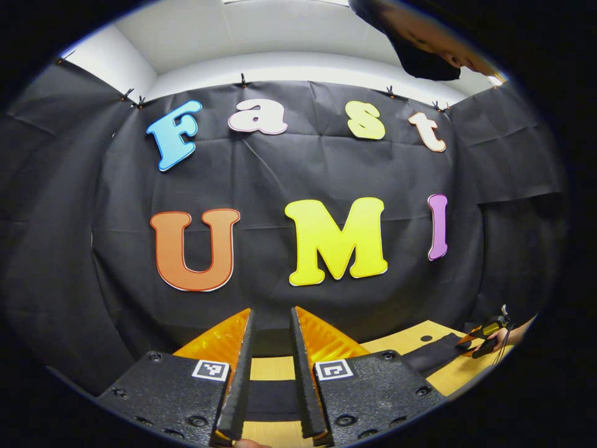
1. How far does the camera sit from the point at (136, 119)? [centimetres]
54.0 cm
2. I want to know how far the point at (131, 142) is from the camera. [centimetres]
52.6 cm
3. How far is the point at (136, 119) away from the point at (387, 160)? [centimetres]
107.9 cm
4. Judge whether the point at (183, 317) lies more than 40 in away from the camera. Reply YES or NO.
NO
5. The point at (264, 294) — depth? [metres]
0.555 m
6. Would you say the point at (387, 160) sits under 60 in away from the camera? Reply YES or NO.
YES
